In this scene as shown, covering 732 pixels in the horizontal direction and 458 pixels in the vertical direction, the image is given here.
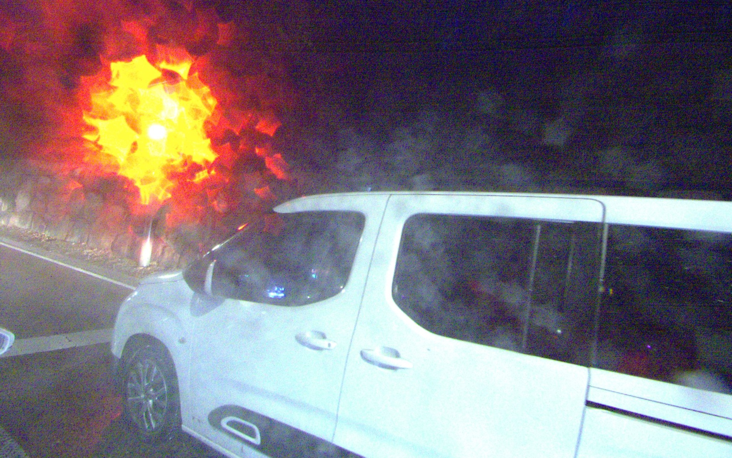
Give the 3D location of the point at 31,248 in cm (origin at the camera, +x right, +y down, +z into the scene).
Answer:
(-880, 23, 985)

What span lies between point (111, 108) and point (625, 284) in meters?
24.5

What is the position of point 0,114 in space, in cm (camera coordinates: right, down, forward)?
(-2206, -723, 2264)

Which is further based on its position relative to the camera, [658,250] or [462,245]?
[462,245]

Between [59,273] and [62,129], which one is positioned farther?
[62,129]

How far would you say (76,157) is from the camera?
19.9 metres

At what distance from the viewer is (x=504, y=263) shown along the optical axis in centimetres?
149

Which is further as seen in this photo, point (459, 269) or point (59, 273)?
point (59, 273)

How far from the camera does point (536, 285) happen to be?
1.41m

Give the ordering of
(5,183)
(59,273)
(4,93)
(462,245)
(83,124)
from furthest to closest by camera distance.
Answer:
(4,93) > (83,124) > (5,183) > (59,273) > (462,245)

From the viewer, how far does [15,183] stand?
1364 centimetres

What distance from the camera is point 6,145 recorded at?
2325 cm

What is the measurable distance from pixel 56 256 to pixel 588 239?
37.7 ft

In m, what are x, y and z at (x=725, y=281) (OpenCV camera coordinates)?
(1.13, 0.13, 1.18)

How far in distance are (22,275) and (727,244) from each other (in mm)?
9441

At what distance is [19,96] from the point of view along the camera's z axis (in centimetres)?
2202

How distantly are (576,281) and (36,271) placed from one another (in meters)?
9.62

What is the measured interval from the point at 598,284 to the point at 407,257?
75 centimetres

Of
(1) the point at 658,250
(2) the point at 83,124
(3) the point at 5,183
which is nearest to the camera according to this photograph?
(1) the point at 658,250

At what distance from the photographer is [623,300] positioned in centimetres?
129

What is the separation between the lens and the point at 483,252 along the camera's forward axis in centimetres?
156

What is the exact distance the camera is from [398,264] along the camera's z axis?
5.66ft

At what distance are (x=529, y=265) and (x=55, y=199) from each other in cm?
1497
